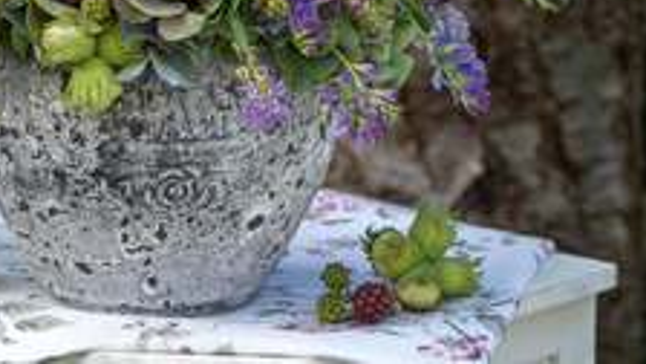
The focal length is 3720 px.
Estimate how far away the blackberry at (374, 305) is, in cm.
207.3
